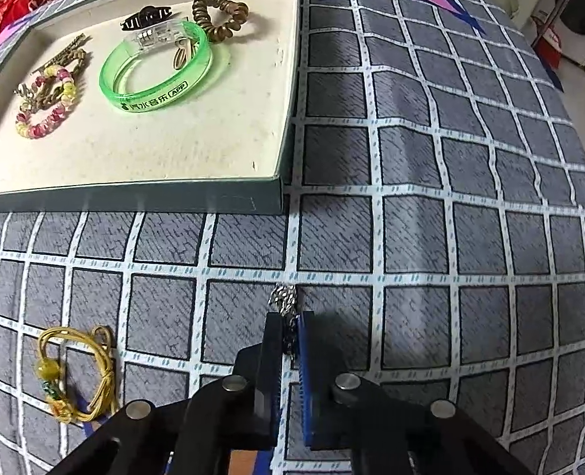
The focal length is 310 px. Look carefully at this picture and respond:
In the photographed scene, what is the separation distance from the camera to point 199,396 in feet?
0.224

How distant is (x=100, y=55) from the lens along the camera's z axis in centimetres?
17.4

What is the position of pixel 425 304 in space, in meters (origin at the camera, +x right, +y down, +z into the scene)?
(0.057, 0.028, 0.122)

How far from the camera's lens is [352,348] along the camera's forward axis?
117 millimetres

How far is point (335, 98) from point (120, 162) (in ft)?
0.392

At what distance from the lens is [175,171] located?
14.0cm

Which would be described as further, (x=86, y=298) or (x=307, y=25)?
(x=307, y=25)

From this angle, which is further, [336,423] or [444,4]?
[444,4]

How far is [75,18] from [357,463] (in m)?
0.356

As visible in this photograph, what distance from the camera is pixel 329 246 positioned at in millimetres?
130

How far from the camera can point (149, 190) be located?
0.114m

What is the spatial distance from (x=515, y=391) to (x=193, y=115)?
216 millimetres

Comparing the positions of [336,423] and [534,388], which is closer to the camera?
[336,423]

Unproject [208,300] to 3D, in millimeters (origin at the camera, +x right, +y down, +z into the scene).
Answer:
(-35, 26, 123)

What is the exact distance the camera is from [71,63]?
0.174 m

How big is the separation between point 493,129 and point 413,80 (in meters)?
0.058

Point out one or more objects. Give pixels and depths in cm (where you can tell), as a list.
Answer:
- tray [118,199]: 12.2 cm
- silver chain [284,298]

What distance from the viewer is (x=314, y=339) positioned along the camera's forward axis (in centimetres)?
9.8
